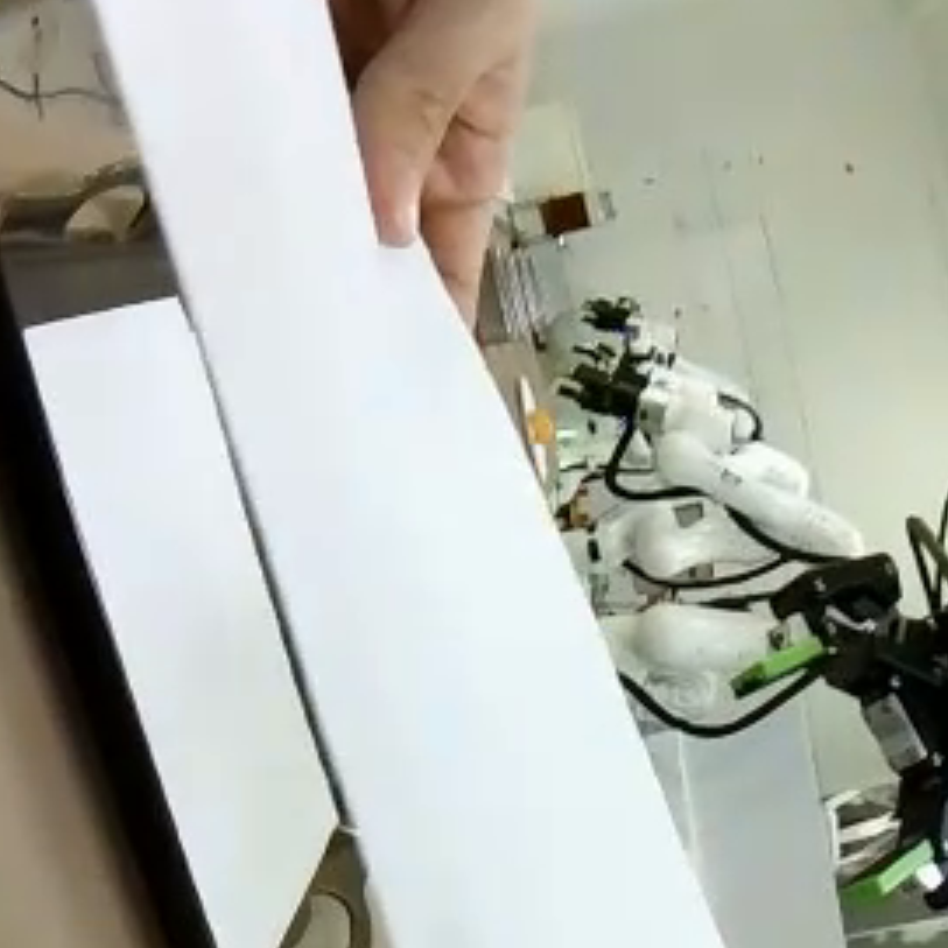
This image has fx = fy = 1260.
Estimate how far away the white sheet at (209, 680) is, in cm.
60.8
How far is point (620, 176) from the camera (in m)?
4.568
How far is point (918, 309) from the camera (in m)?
4.480
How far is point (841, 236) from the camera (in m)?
4.470
